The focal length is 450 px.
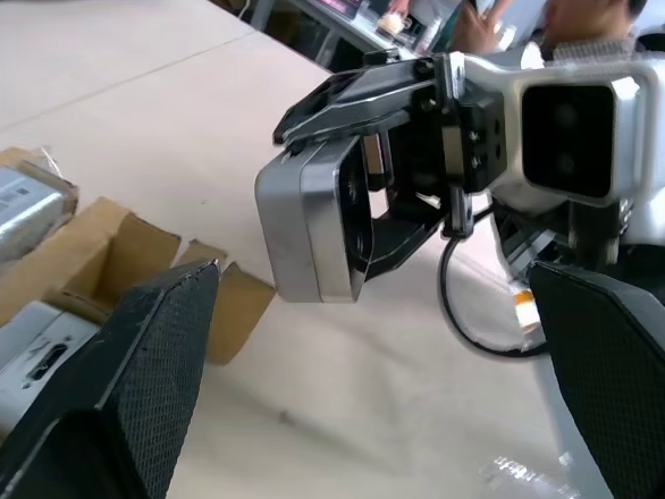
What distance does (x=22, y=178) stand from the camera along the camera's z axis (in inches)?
6.49

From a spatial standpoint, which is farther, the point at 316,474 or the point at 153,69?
the point at 153,69

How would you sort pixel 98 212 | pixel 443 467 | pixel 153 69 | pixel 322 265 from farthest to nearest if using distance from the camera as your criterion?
pixel 153 69 > pixel 443 467 > pixel 98 212 > pixel 322 265

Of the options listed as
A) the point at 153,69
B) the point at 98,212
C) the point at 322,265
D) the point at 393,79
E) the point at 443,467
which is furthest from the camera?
the point at 153,69

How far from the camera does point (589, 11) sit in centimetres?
87.6

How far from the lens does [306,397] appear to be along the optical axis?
21.6 cm

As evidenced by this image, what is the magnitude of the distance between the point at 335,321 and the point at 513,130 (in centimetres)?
14.6

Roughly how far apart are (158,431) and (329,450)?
0.148m

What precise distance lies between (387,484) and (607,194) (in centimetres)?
15.1

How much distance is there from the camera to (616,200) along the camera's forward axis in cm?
14.4

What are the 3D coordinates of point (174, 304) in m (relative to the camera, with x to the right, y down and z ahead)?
(-0.026, 0.009, 0.075)

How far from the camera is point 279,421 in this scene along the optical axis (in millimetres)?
199

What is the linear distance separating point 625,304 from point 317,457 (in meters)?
0.158

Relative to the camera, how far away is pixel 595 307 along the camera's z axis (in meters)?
0.077

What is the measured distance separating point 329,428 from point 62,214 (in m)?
0.146

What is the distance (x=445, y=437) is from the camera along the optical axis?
240mm

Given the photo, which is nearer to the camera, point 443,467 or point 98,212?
point 98,212

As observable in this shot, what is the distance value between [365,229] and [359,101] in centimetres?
3.7

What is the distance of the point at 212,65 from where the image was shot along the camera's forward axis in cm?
46.6

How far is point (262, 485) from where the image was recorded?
0.174 m

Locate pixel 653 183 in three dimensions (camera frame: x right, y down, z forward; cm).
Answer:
(10.0, -2.1, 13.8)

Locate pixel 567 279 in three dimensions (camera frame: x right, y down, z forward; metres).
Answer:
(0.046, 0.006, 0.087)
